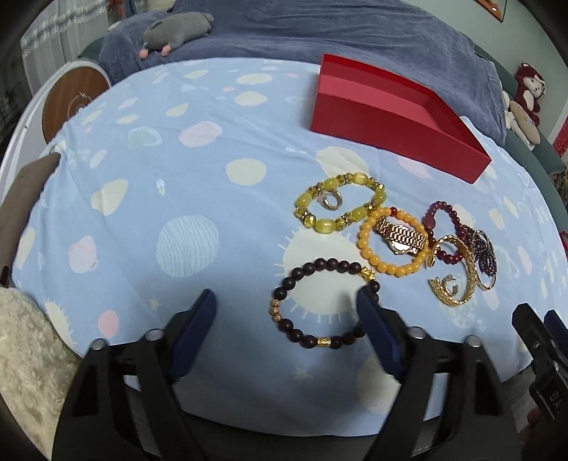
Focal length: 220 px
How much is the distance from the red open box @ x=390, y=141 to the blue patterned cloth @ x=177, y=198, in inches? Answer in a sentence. Measured in 3D, the distance from the red open box @ x=390, y=141 to the blue patterned cloth @ x=177, y=198 is 8.7 inches.
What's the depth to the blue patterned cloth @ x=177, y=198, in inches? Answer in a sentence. From the look of it, the blue patterned cloth @ x=177, y=198 is 6.2 inches from the camera.
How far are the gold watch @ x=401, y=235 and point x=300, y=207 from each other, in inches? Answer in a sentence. The real-world distance between the gold watch @ x=401, y=235 and point x=300, y=207 is approximately 3.1 inches.
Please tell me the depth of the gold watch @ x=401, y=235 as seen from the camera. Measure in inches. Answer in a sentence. Along the camera's viewing axis, the gold watch @ x=401, y=235 is 5.8 inches out.
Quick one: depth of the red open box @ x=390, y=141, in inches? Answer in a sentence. The red open box @ x=390, y=141 has a depth from the camera of 8.2 inches.
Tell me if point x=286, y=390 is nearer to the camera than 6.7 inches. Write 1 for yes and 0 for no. 1
